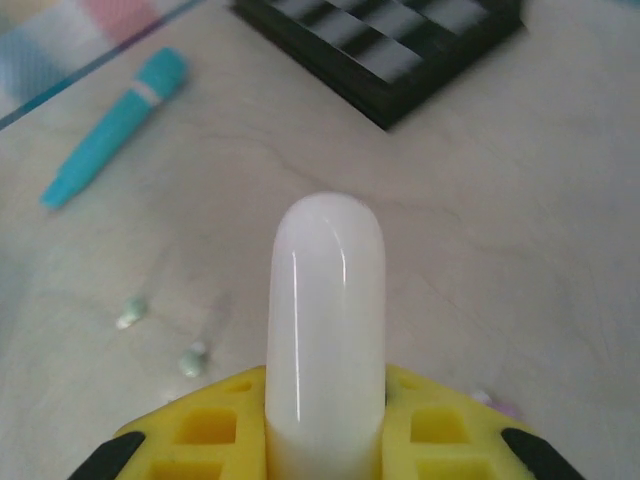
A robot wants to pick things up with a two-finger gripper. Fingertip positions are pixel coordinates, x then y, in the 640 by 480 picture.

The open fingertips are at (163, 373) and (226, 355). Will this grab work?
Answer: Yes

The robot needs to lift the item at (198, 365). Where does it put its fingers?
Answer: [[174, 369], [214, 355]]

